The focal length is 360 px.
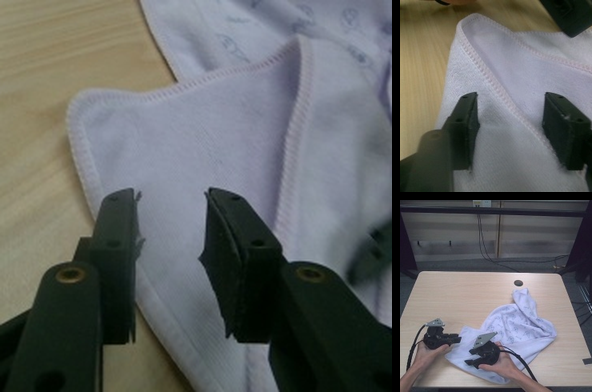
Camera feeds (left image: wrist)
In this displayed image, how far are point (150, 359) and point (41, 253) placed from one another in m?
0.049

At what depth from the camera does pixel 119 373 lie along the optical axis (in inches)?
4.22

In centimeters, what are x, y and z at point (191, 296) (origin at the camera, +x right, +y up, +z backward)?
(-0.1, -3.0, -10.7)

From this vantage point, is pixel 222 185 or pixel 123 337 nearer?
pixel 123 337

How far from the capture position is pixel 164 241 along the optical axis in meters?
0.118

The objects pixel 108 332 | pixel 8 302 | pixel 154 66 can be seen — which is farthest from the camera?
pixel 154 66

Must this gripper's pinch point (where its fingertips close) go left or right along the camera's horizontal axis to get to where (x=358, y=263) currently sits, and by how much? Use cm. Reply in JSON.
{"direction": "right", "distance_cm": 7.1}

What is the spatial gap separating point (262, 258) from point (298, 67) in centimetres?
14.9

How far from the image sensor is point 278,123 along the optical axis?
183mm

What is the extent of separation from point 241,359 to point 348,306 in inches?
1.89

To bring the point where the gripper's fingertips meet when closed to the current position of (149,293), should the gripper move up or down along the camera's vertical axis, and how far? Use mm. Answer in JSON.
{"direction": "down", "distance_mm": 20}

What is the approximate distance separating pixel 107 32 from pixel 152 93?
2.06 inches

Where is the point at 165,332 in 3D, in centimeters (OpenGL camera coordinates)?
(-0.8, -3.7, -9.6)

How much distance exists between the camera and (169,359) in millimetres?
96

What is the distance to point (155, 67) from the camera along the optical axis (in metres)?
0.186

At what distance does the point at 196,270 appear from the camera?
117 mm

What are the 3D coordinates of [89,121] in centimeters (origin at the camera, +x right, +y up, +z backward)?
(-4.0, 2.8, -12.9)

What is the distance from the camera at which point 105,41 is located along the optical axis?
0.180 m

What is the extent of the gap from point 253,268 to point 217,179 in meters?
0.085

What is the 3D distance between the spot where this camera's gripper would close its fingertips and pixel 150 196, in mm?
19

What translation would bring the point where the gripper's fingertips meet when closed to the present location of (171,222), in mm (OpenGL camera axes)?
(1, -2, -12)

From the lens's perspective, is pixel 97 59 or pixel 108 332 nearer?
pixel 108 332

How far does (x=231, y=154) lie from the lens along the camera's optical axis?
0.169m

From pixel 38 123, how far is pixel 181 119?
0.065 meters

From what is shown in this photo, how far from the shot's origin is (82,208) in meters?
0.125

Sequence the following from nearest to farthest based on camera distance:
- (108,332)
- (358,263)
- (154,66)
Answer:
1. (108,332)
2. (358,263)
3. (154,66)

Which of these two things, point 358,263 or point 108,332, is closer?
point 108,332
